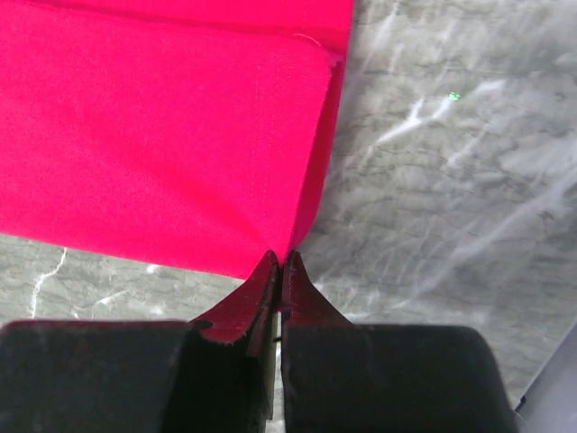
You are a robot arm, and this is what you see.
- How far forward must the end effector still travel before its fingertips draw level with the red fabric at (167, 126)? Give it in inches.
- It's 1.2 in.
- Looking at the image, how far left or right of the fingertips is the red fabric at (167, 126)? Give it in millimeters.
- Estimate: 44 mm left.
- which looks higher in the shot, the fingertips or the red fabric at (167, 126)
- The red fabric at (167, 126) is higher in the shot.
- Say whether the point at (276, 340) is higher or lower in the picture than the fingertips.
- In the picture, the point at (276, 340) appears lower than the fingertips.
